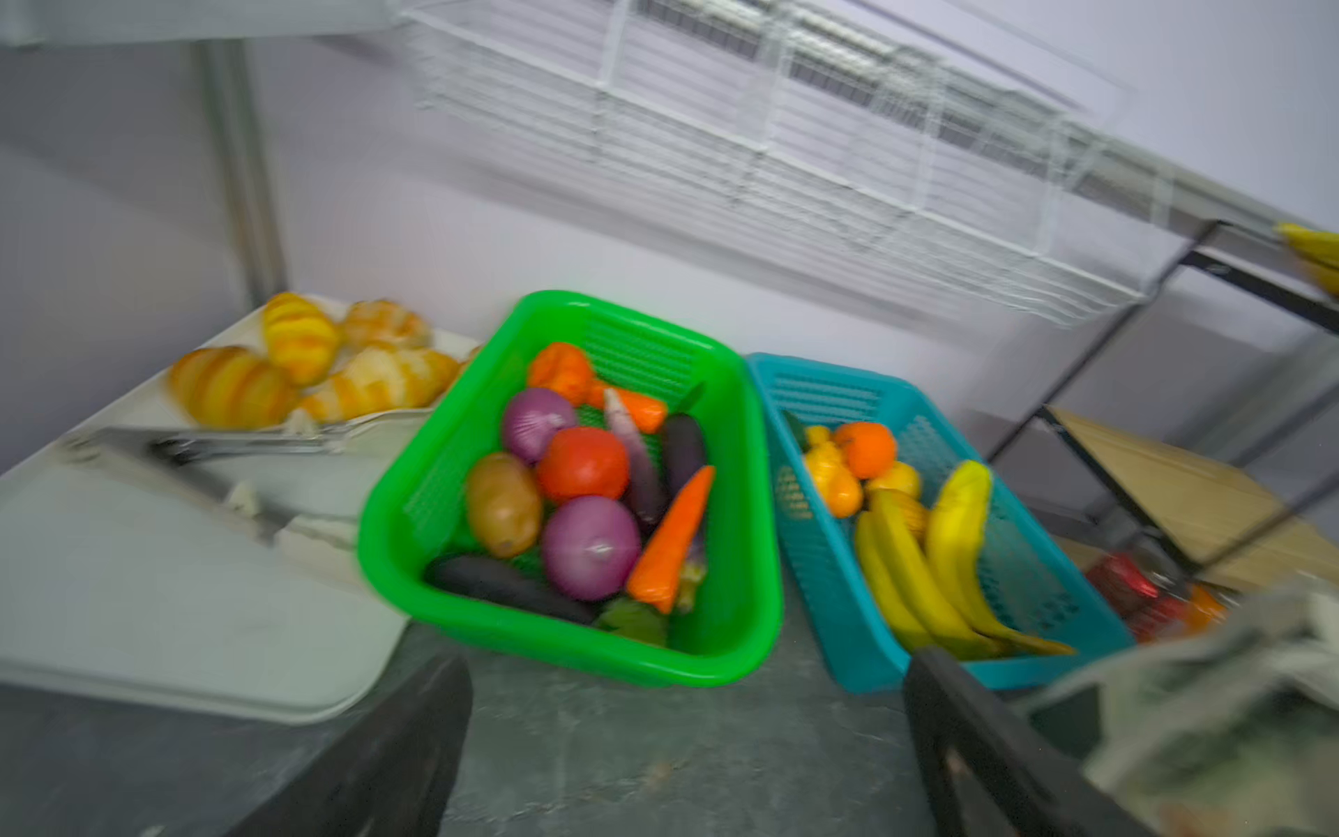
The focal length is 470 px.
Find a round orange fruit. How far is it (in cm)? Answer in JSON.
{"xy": [866, 448], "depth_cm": 53.2}
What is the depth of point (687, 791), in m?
0.31
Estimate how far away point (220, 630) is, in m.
0.29
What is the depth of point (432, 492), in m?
0.33
